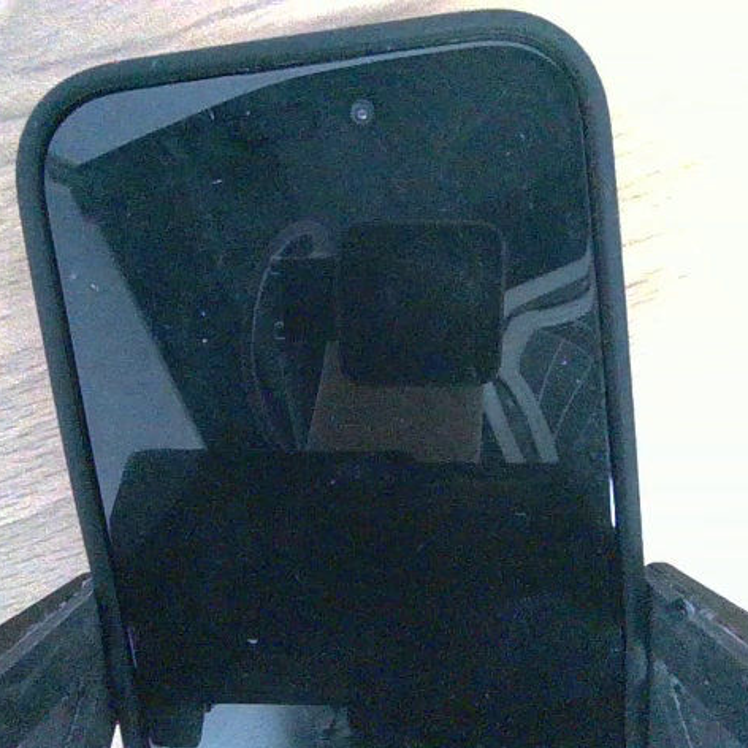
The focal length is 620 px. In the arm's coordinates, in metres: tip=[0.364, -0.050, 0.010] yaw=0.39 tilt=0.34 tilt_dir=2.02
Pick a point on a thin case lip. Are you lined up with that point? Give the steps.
Thin case lip: pixel (526, 30)
Going straight down, the gripper lands at: (376, 609)
Offset right in the image ≈ 0.020 m
Offset up in the image ≈ 0.080 m
Image right, in the arm's axes = (cos(yaw), sin(yaw)) = (cos(0.39), sin(0.39)) = (0.925, 0.380)
Image up, in the arm's axes = (-sin(yaw), cos(yaw)) = (-0.380, 0.925)
Move = offset right × image right + offset up × image up = 0.020 × (0.925, 0.380) + 0.080 × (-0.380, 0.925) = (-0.012, 0.082) m
New position = tip + move = (0.364, -0.050) + (-0.012, 0.082) = (0.352, 0.032) m
Length of the move = √((-0.012)² + 0.082²) = 0.083 m
Lined up (within 0.02 m)? 0.083 ≥ 0.02, so no
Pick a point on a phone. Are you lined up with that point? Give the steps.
Phone: pixel (327, 254)
Going straight down, the gripper lands at: (376, 609)
Offset right in the image ≈ -0.006 m
Offset up in the image ≈ 0.052 m
Image right, in the arm's axes = (cos(yaw), sin(yaw)) = (cos(0.39), sin(0.39)) = (0.925, 0.380)
Image up, in the arm's axes = (-sin(yaw), cos(yaw)) = (-0.380, 0.925)
Move = offset right × image right + offset up × image up = -0.006 × (0.925, 0.380) + 0.052 × (-0.380, 0.925) = (-0.025, 0.046) m
New position = tip + move = (0.364, -0.050) + (-0.025, 0.046) = (0.339, -0.004) m
Length of the move = √((-0.025)² + 0.046²) = 0.052 m
Lined up (within 0.02 m)? 0.052 ≥ 0.02, so no
